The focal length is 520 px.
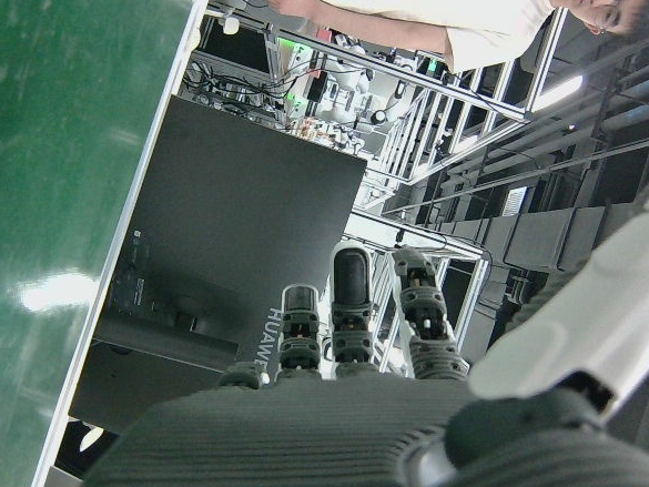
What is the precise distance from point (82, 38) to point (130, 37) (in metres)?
0.037

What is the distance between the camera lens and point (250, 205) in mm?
624

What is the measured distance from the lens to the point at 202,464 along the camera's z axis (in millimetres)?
97

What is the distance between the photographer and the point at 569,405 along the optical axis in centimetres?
8.9

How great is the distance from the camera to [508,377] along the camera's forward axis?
0.321 ft

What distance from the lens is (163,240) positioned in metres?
0.652

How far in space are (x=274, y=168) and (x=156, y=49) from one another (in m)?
0.387

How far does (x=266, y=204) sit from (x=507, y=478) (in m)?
0.554

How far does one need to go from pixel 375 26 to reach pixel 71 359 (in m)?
1.435

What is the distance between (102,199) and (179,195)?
16.66 inches

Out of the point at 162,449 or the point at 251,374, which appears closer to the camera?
the point at 162,449

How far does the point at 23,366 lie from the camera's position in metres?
0.193

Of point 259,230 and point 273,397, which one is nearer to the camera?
point 273,397

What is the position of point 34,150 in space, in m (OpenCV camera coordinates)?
(-0.083, -0.027, 0.147)

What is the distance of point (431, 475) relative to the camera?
0.094 metres

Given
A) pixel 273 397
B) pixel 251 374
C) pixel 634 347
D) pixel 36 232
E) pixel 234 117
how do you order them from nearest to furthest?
1. pixel 634 347
2. pixel 273 397
3. pixel 36 232
4. pixel 251 374
5. pixel 234 117

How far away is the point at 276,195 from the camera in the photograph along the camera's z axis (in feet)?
2.024

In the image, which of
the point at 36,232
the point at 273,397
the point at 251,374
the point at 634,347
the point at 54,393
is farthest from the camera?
the point at 54,393

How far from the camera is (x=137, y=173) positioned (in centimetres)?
25.5

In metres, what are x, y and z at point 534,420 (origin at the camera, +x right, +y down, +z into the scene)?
(0.036, 0.031, 0.090)

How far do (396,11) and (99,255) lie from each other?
1.419 m

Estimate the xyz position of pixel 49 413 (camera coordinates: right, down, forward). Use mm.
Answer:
(-131, 81, 241)

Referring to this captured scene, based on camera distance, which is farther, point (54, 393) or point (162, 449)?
point (54, 393)
